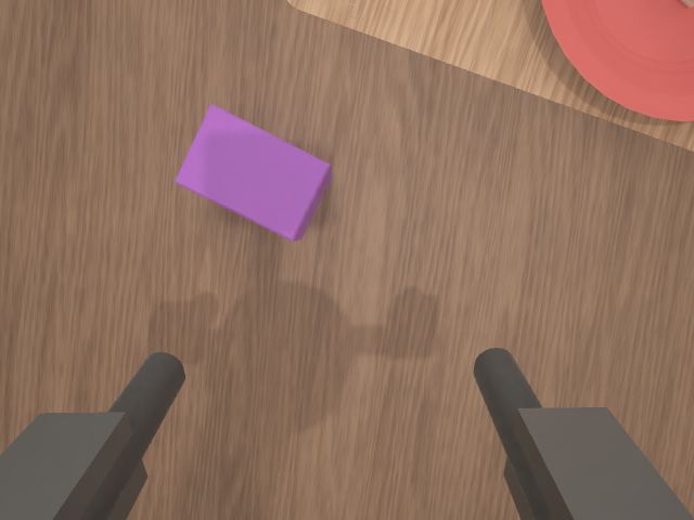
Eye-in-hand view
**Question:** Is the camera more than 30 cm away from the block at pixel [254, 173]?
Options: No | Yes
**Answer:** No

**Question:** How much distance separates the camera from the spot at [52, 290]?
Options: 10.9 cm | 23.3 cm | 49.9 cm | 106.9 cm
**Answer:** 23.3 cm

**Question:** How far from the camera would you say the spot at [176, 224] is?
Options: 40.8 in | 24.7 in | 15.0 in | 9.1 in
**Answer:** 9.1 in

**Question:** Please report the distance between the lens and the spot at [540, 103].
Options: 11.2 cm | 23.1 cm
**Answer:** 23.1 cm

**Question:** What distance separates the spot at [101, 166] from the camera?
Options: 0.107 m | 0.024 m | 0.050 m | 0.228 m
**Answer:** 0.228 m

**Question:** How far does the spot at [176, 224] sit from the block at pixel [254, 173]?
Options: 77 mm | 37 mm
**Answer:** 77 mm

